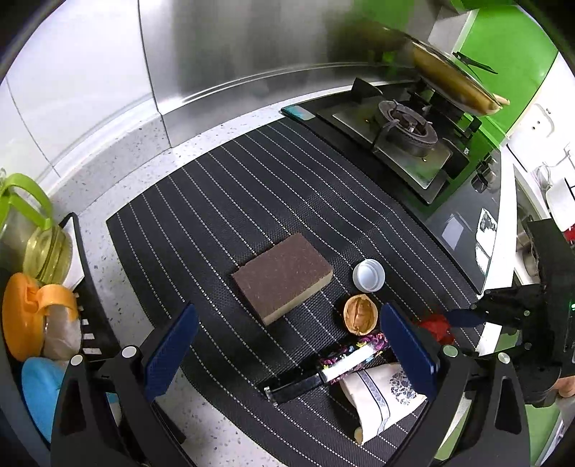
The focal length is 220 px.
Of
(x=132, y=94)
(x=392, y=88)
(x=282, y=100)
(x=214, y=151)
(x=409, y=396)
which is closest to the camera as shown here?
(x=409, y=396)

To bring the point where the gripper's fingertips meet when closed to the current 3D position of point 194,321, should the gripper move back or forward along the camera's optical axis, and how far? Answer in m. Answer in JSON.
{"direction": "back", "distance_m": 0.031}

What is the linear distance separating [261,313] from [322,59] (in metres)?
0.435

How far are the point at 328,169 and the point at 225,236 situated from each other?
154mm

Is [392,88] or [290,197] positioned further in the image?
[392,88]

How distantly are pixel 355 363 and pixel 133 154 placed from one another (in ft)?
1.105

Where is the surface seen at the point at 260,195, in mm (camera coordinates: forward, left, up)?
(237, 31, 52)

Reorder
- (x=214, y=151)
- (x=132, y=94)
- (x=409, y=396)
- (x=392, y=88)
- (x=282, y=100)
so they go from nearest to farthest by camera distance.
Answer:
(x=409, y=396) < (x=132, y=94) < (x=214, y=151) < (x=282, y=100) < (x=392, y=88)

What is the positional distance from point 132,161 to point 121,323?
20.0cm

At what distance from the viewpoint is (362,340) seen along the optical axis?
0.164m

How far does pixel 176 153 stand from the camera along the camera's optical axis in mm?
253

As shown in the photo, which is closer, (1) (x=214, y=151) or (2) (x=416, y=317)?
(2) (x=416, y=317)

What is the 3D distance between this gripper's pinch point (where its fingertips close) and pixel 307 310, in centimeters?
6.5

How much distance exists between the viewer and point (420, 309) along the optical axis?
0.663 feet

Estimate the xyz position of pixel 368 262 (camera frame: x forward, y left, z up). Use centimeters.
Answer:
(20.2, -7.6, -1.9)

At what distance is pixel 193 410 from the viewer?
5.38 inches

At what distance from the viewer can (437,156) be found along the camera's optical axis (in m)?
0.313

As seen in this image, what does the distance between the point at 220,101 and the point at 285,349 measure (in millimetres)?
317

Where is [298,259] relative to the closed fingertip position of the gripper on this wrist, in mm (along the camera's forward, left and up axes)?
(49, -8, 21)

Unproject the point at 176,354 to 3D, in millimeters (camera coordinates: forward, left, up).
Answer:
(77, 48, -48)

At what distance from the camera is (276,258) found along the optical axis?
0.180m

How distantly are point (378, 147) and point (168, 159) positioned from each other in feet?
0.982

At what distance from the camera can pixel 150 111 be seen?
0.197 metres

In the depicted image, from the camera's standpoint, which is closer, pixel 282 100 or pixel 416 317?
pixel 416 317

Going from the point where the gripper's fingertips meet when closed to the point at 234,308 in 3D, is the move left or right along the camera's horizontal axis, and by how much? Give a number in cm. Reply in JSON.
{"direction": "left", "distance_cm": 4.7}

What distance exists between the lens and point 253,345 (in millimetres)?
170

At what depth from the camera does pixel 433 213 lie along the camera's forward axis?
256 millimetres
